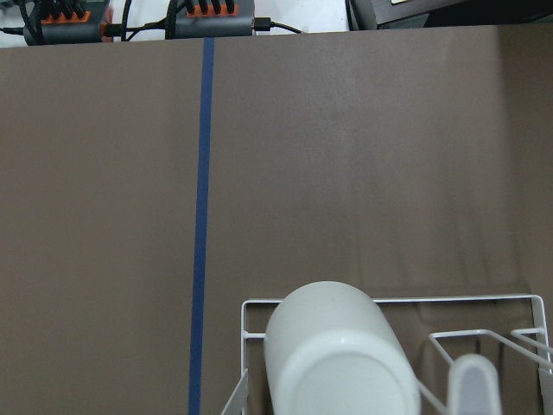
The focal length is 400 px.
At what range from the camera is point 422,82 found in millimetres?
340

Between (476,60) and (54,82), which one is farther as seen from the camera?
(54,82)

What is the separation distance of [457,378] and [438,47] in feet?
0.922

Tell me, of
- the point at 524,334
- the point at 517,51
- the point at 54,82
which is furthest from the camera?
the point at 54,82

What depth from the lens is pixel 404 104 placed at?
0.339 meters

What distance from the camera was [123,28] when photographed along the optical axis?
41.6 cm

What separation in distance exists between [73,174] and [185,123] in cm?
11.0

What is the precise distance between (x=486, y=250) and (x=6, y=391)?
41.5 centimetres

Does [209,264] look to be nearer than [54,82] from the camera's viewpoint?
Yes

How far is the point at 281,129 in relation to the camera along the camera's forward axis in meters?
0.345

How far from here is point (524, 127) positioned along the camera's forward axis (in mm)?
329

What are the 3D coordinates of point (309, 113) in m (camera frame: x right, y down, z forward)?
(0.028, -0.080, 0.345)

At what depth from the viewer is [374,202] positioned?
331 millimetres

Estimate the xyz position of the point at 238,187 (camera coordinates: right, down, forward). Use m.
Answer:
(-0.033, -0.016, 0.342)

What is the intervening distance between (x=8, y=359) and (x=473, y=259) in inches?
15.61

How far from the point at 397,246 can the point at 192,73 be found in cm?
23.4

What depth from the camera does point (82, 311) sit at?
339 mm

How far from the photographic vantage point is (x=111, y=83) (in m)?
0.363

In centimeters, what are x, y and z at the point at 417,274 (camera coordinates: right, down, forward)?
(11.3, 5.5, 32.1)

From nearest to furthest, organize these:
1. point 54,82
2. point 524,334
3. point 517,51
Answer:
point 524,334
point 517,51
point 54,82

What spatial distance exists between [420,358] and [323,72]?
9.79 inches

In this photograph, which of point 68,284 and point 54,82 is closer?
point 68,284

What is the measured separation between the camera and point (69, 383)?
13.05 inches
